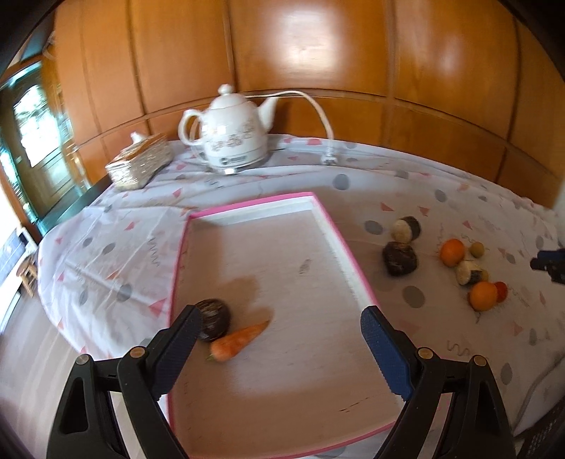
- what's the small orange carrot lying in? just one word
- tray
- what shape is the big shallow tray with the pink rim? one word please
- rectangular
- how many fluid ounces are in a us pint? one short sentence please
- there are 16 fluid ounces in a us pint.
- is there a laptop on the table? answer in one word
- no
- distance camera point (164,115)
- 54.5cm.
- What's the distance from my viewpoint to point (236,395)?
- 14.9cm.
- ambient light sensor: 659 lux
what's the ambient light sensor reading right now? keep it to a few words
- 659 lux
